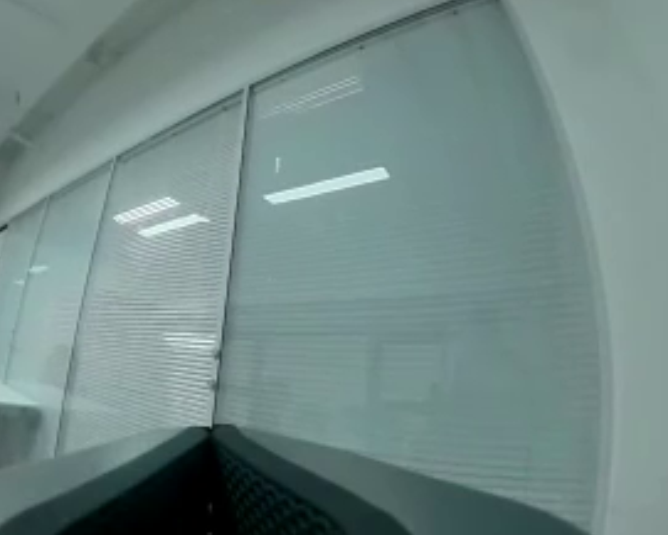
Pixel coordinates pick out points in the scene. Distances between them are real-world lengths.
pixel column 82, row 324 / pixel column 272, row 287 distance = 137 centimetres
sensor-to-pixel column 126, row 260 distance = 180 centimetres
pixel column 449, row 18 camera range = 130 centimetres
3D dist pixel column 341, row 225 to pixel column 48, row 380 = 211 centimetres
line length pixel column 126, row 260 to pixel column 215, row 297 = 75 centimetres
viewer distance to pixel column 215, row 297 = 145 centimetres
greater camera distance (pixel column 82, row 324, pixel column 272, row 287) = Pixel column 82, row 324
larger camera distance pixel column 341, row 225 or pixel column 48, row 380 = Pixel column 48, row 380
